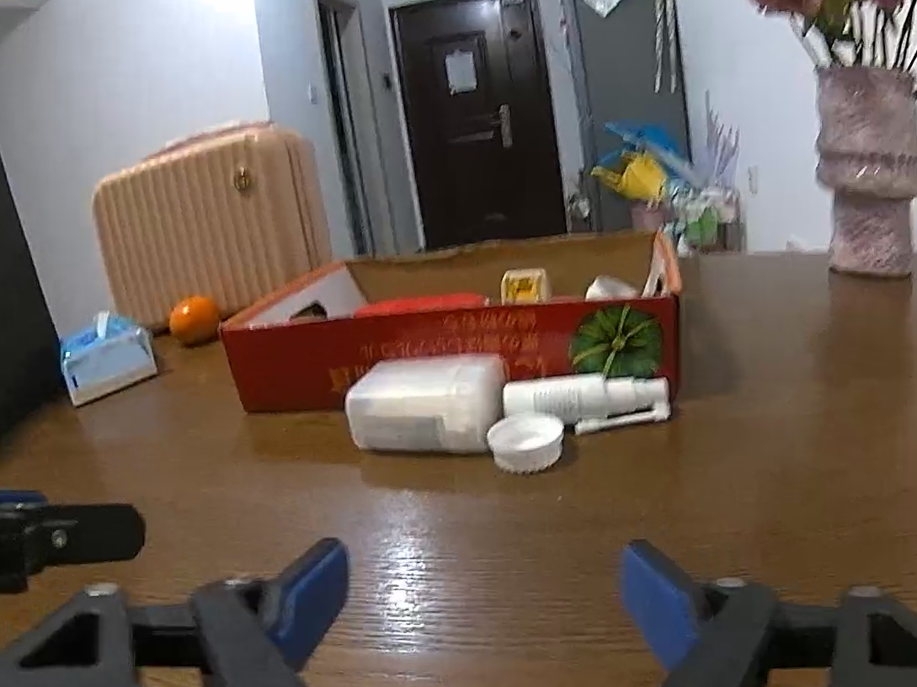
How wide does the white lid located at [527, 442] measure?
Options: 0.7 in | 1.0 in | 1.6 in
1.6 in
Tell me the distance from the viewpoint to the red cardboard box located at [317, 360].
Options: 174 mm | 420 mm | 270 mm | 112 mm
420 mm
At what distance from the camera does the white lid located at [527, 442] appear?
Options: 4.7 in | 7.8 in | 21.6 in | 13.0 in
13.0 in
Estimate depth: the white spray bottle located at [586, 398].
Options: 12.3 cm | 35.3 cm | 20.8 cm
35.3 cm
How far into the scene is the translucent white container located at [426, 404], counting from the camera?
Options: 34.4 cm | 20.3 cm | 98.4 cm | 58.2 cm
34.4 cm
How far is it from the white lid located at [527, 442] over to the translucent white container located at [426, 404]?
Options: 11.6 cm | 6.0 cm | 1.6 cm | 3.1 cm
6.0 cm
